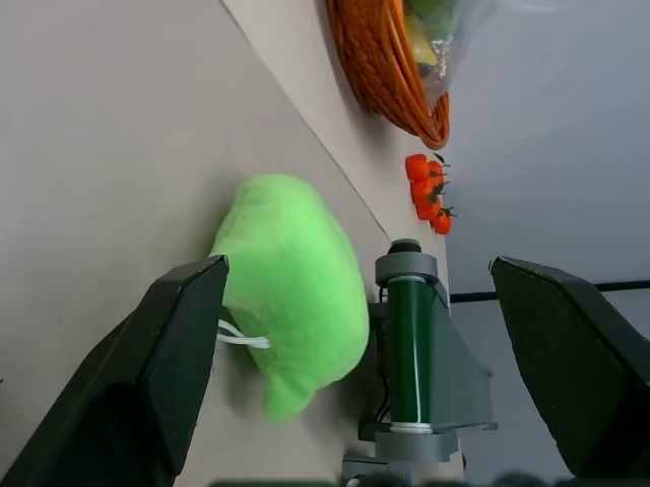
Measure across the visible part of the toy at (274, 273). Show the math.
Actual size: about 8.5 cm
Edge pixels: (231, 203), (339, 379)
Size in the image = sqrt((339 - 231)^2 + (379 - 203)^2) = 206 px
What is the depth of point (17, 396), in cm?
8.9
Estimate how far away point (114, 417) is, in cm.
5.7
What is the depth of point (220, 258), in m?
0.098
